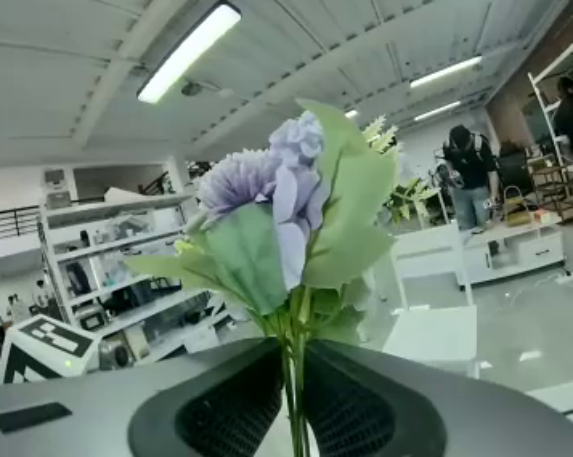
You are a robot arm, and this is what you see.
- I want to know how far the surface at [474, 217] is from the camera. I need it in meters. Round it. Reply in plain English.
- The picture puts the surface at [474, 217] at a depth of 2.1 m.
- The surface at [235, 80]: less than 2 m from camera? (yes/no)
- no
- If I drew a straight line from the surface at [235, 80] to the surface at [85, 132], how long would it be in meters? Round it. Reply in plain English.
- The surface at [85, 132] lies at a distance from the surface at [235, 80] of about 1.9 m.
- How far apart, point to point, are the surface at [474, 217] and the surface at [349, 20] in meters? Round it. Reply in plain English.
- Taking depth into account, the surface at [474, 217] and the surface at [349, 20] are 2.5 m apart.
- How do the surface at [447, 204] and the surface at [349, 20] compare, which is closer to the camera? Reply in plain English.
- Weighing the surface at [447, 204] against the surface at [349, 20] for camera distance, the nearer is the surface at [349, 20].
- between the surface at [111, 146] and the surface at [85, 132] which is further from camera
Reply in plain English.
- Between the surface at [111, 146] and the surface at [85, 132], the more distant from the lens is the surface at [111, 146].
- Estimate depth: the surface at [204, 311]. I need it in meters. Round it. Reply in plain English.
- The depth of the surface at [204, 311] is 3.2 m.
